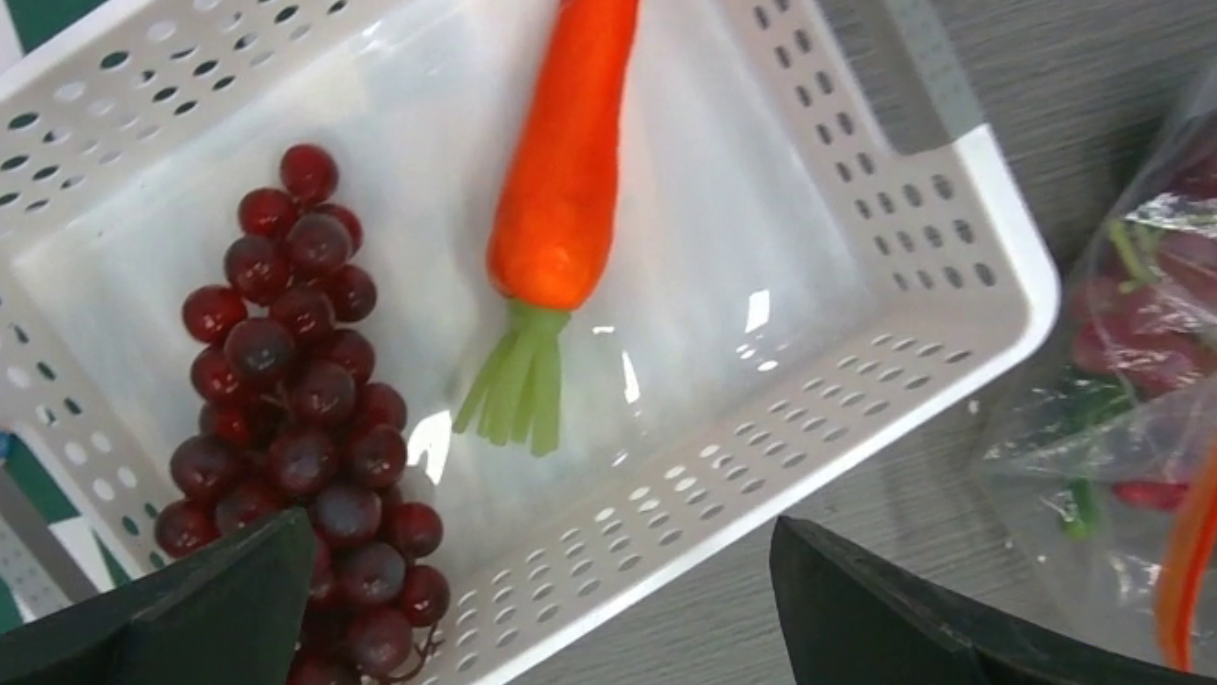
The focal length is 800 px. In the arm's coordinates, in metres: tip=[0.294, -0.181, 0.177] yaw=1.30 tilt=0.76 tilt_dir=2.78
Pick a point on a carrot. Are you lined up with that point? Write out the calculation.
Carrot: pixel (549, 247)
Spot straight below the gripper: (510, 440)
Error right in the image ≈ 0.012 m
Error up in the image ≈ 0.064 m
Image right, in the arm's axes = (cos(yaw), sin(yaw)) = (cos(1.30), sin(1.30)) = (0.267, 0.964)
Image up, in the arm's axes = (-sin(yaw), cos(yaw)) = (-0.964, 0.267)
Move = error right * image right + error up * image up = 0.012 * (0.267, 0.964) + 0.064 * (-0.964, 0.267) = (-0.058, 0.029) m
Goal = tip + move = (0.294, -0.181) + (-0.058, 0.029) = (0.236, -0.152) m
Length of the move = sqrt((-0.058)^2 + 0.029^2) = 0.065 m
Lined up (within 0.02 m)? 0.065 >= 0.02, so no
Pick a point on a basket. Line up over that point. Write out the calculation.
Basket: pixel (830, 287)
Spot straight below the gripper: (510, 440)
Error right in the image ≈ 0.124 m
Error up in the image ≈ 0.054 m
Image right, in the arm's axes = (cos(yaw), sin(yaw)) = (cos(1.30), sin(1.30)) = (0.267, 0.964)
Image up, in the arm's axes = (-sin(yaw), cos(yaw)) = (-0.964, 0.267)
Move = error right * image right + error up * image up = 0.124 * (0.267, 0.964) + 0.054 * (-0.964, 0.267) = (-0.019, 0.134) m
Goal = tip + move = (0.294, -0.181) + (-0.019, 0.134) = (0.275, -0.047) m
Length of the move = sqrt((-0.019)^2 + 0.134^2) = 0.135 m
Already lined up (within 0.02 m)? 0.135 >= 0.02, so no
